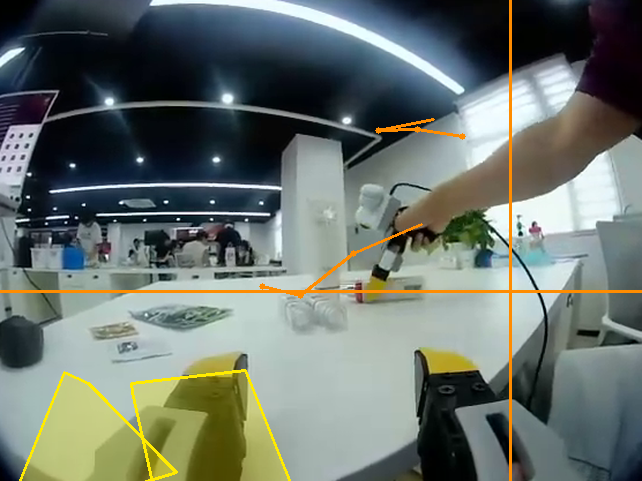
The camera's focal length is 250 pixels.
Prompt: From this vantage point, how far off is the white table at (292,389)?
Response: 14 centimeters

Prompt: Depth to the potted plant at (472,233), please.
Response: 93 centimeters

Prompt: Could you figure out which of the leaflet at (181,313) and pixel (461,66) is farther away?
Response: pixel (461,66)

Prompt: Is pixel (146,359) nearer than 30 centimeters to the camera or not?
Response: yes

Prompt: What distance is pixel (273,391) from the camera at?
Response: 13 centimeters

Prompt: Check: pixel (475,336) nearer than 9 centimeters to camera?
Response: no

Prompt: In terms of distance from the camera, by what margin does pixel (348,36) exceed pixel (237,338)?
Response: 135 centimeters

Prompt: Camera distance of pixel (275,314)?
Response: 34 centimeters

